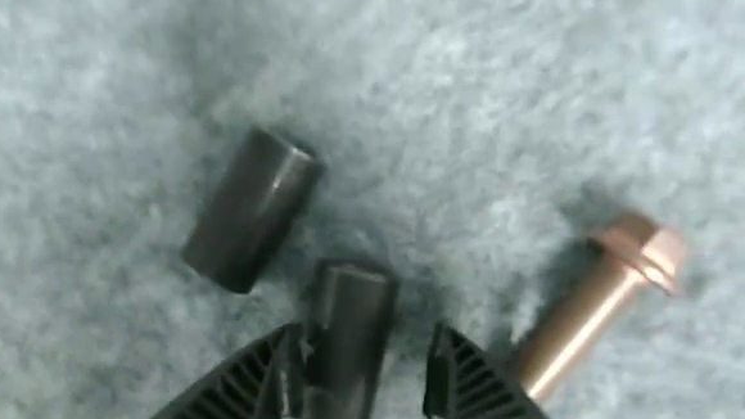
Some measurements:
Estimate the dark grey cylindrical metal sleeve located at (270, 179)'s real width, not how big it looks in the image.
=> Roughly 1.8 cm
